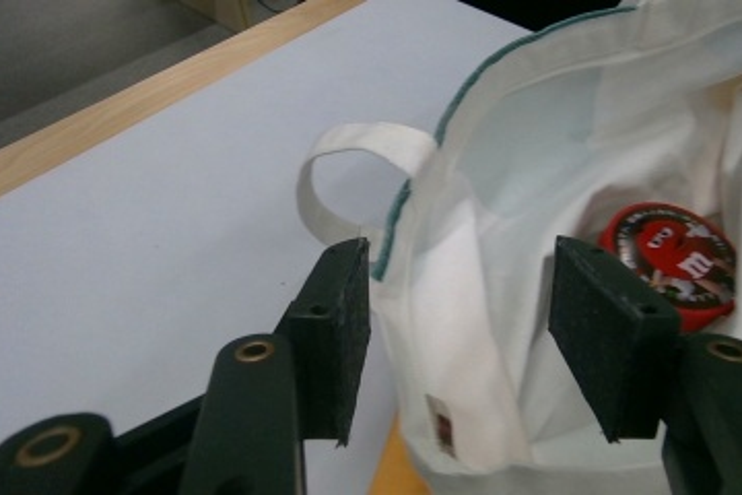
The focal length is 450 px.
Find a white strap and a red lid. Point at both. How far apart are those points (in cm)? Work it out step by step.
White strap: pixel (402, 145), depth ≈ 18.1 cm
Red lid: pixel (672, 248), depth ≈ 20.7 cm
Difference across the image ≈ 13.2 cm
Depth difference = 20.7 - 18.1 = 2.6 cm
Straight-line distance = √(difference across the image² + depth difference²) = √(13.2² + 2.6²) = 13.5 cm
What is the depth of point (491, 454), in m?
0.17
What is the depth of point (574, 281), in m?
0.09
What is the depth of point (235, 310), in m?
0.26
